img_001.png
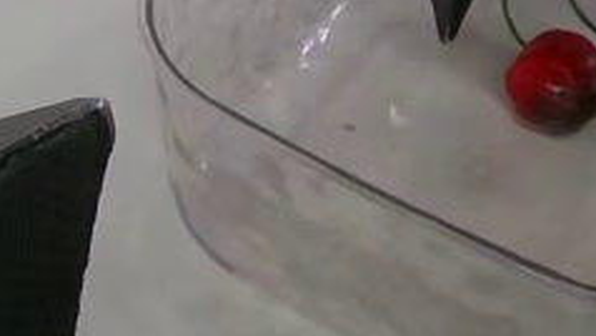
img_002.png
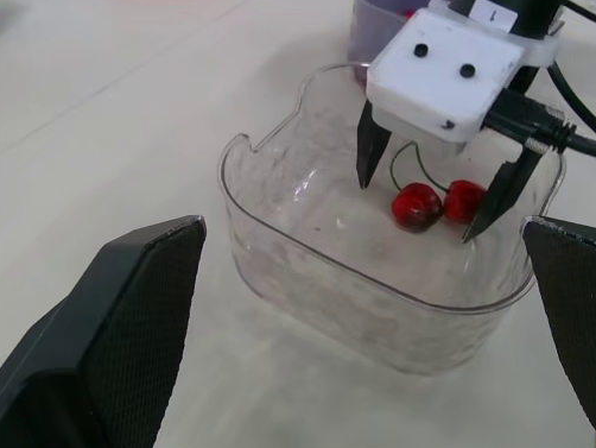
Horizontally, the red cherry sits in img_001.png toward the right.
